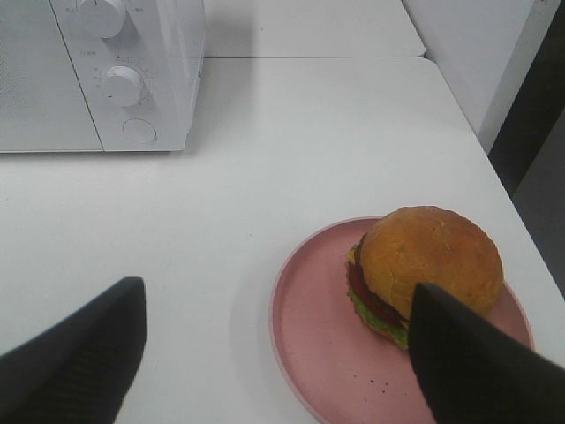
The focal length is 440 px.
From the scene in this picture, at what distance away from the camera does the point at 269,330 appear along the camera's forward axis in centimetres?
34.8

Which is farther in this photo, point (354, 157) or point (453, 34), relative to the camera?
point (453, 34)

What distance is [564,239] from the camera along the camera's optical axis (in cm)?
109.6

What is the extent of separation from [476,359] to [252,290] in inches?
12.82

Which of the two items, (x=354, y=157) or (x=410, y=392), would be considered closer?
(x=410, y=392)

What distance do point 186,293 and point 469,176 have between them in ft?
1.131

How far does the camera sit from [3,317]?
38.3 centimetres

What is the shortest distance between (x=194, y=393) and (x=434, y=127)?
433 millimetres

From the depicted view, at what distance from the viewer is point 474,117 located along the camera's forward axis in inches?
22.89

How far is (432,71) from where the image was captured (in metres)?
0.679

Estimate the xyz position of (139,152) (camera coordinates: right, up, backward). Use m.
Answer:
(-0.174, 0.053, -0.537)

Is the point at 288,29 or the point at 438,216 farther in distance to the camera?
the point at 288,29

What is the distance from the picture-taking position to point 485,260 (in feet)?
0.996

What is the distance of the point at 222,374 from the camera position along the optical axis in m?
0.349

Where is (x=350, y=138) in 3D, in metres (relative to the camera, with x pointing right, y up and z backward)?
(0.086, 0.074, -0.564)

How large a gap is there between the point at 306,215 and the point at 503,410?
1.284 feet

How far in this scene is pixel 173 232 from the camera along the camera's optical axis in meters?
0.450

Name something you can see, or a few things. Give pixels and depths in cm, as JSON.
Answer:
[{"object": "pink plate", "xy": [310, 354], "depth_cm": 35.2}, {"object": "microwave", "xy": [97, 71], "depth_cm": 44.2}]
